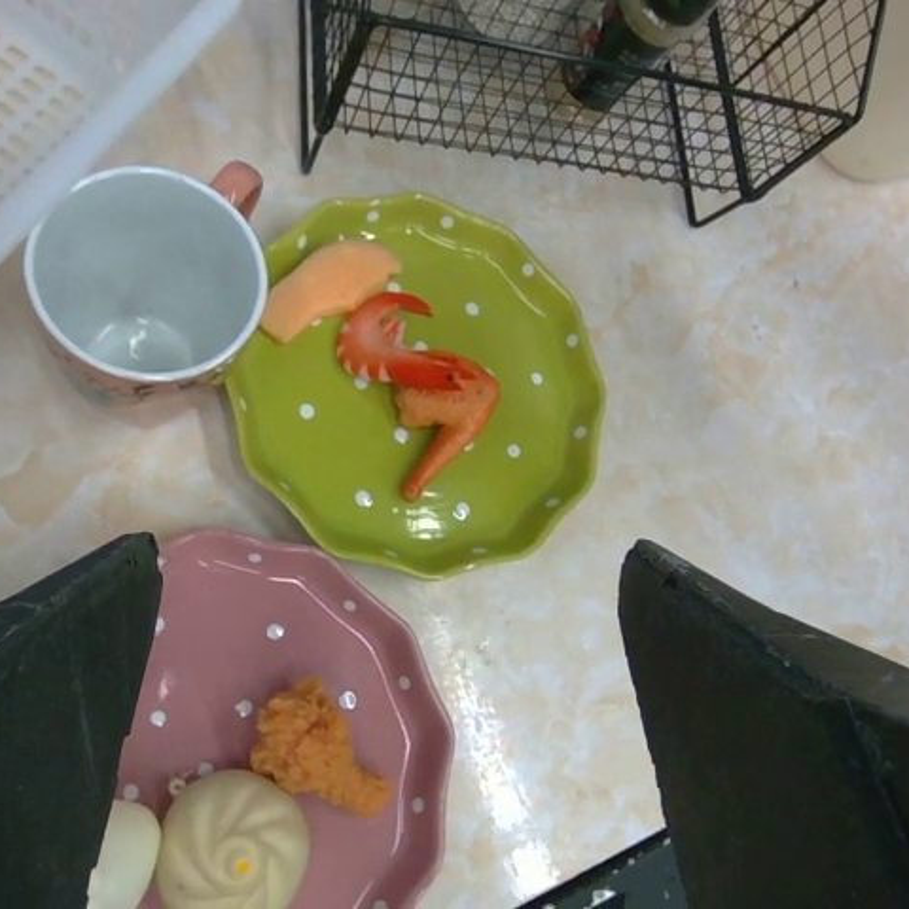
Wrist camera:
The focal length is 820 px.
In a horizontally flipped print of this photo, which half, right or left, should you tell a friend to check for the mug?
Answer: right
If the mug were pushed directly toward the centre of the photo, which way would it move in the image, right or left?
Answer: right
